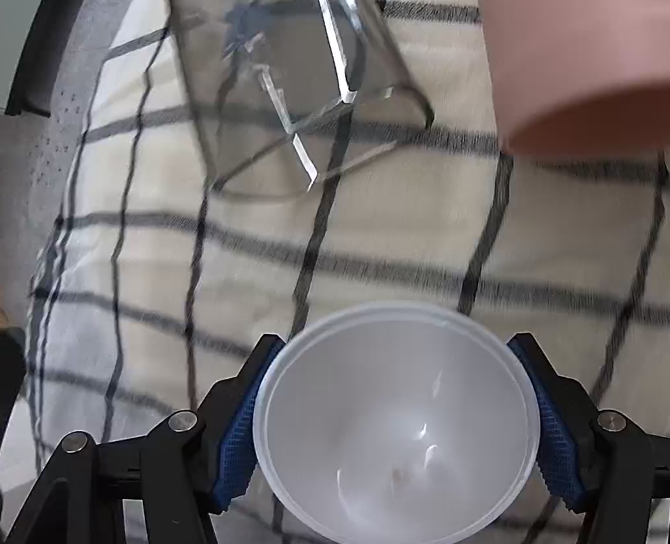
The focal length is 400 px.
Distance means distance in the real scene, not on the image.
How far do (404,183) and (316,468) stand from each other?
96 mm

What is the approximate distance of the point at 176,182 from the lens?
0.176 meters

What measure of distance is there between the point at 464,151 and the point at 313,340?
3.24 inches

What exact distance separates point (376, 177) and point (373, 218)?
0.049 ft

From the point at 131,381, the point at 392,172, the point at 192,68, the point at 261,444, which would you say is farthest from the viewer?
the point at 131,381

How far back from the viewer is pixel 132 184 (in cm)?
19.0

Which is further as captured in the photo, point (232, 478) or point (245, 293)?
point (245, 293)

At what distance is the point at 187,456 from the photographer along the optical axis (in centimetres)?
7.1

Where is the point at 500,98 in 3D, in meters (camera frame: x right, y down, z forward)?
(0.039, -0.042, 0.084)

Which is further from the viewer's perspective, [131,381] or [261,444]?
[131,381]

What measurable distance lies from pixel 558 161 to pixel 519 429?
88 mm

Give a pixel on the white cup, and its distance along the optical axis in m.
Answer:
[395, 426], 0.096 m

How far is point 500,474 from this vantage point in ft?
0.256

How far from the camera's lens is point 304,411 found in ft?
0.303

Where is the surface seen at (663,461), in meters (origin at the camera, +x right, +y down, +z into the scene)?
(0.065, 0.042, 0.056)

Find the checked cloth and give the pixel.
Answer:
[521,247]

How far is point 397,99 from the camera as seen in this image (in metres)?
0.134

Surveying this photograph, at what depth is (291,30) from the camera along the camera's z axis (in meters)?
0.092

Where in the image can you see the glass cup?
(286, 51)

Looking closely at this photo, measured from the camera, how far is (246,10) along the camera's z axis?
3.75 inches
